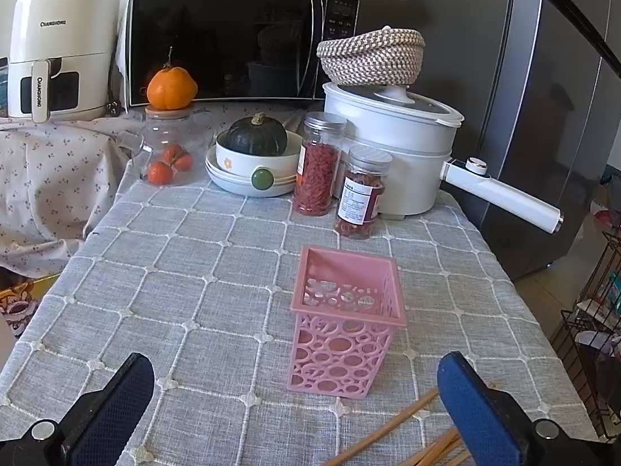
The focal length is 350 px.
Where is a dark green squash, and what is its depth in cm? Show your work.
Position in the image: (255, 136)
Edge pixels: (228, 129), (287, 139)
Span in pixels = √((287 - 228)² + (139 - 129)²) = 60 px
Physical span ≈ 9.8 cm
Depth = focal length · physical span / span in pixels = 350 · 9.8 / 60 = 57.2 cm
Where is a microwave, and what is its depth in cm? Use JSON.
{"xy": [245, 34], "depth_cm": 55.5}
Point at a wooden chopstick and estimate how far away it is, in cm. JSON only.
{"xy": [428, 397], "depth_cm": 28.1}
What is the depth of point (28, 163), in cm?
50.0
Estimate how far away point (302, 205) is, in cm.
52.8
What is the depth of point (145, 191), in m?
0.53
